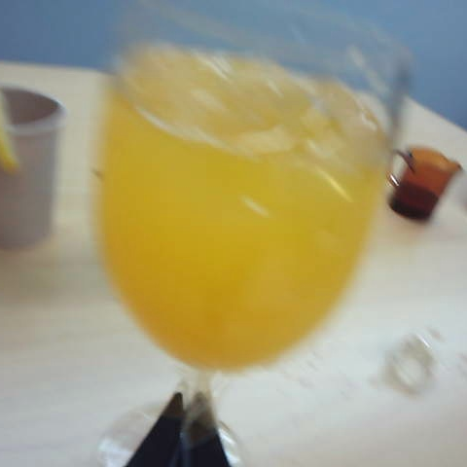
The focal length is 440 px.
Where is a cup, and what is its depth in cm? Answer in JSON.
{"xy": [419, 189], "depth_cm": 46.7}
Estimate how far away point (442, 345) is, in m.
0.327
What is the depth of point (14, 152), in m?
0.265
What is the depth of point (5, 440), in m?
0.210
